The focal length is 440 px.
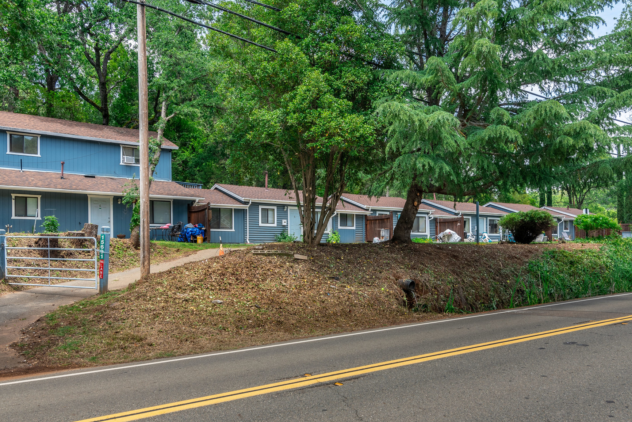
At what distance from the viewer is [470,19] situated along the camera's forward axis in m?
11.0

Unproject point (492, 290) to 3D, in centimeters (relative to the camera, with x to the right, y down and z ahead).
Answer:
(545, 245, 1410)

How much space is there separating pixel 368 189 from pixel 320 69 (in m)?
5.47

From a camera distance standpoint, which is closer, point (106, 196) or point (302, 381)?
point (302, 381)

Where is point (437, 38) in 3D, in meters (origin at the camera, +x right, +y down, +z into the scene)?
(4.00, -5.71, 14.70)

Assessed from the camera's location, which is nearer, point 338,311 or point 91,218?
point 338,311

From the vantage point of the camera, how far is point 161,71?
2608 centimetres

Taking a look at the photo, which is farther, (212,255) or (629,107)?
(212,255)

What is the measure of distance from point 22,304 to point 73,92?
3036cm

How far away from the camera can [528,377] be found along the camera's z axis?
18.8 ft

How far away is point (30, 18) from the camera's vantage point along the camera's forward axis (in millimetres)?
7822

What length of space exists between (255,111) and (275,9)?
10.4 feet

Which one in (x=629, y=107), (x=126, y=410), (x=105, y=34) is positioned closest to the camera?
(x=126, y=410)

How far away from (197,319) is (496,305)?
9177 millimetres

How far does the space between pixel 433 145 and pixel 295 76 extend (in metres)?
4.14

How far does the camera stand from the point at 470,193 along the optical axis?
15.0 meters

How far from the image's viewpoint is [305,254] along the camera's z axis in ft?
43.2

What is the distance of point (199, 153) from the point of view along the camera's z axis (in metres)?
37.1

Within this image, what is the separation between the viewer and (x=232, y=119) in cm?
1372

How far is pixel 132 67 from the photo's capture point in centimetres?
3162

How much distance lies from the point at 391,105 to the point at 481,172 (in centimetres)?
427

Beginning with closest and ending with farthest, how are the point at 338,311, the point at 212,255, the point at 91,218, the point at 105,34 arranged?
the point at 338,311 → the point at 212,255 → the point at 91,218 → the point at 105,34

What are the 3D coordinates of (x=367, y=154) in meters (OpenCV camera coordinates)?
(1.64, -1.83, 14.27)
